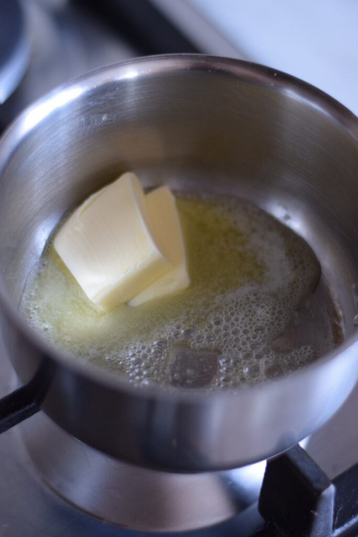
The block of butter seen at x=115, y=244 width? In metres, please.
The physical width of the block of butter seen at x=115, y=244 comes out to 0.048 metres.

